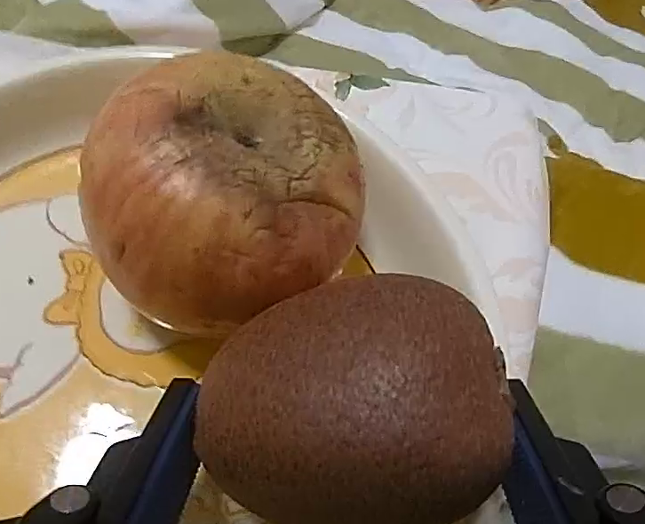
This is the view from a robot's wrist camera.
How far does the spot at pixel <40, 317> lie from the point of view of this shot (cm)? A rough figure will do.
Estimated at 15 cm.
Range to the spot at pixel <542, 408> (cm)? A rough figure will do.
About 32 cm.
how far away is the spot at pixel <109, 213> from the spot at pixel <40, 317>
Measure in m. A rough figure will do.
Estimated: 0.06 m.
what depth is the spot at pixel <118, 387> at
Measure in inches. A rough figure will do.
I'd say 6 in.
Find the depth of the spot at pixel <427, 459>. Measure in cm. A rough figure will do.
Around 9 cm.
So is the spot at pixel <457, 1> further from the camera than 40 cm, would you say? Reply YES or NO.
YES
